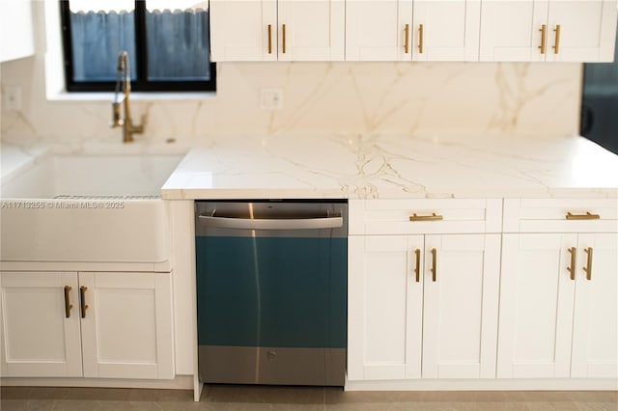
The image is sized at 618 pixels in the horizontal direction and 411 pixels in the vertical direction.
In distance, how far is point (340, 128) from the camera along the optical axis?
3.92 m

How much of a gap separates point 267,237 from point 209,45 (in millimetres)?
1291

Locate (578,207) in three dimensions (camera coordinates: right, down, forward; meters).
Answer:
(0.92, 0.01, 3.08)

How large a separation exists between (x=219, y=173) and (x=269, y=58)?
1.81 ft

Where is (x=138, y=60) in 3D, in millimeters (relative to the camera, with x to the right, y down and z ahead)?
(-761, -648, 4031)

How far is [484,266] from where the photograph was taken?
3.14 meters

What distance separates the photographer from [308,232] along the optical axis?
308cm

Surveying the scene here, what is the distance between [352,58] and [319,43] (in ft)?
0.47

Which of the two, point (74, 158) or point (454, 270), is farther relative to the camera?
point (74, 158)

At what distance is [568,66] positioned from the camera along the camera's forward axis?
387cm

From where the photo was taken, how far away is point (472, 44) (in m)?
3.50

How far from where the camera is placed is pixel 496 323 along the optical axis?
3195 mm

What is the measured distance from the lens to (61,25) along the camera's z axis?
157 inches

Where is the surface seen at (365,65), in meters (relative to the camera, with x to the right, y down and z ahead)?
(0.24, -0.60, 3.86)

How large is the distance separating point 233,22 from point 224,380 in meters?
1.36

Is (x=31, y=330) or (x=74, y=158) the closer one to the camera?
(x=31, y=330)

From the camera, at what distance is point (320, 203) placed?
307 centimetres

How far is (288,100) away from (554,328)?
1484mm

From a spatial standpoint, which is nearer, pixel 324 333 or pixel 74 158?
pixel 324 333

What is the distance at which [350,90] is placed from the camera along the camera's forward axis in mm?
3887

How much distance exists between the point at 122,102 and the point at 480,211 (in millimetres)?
1702
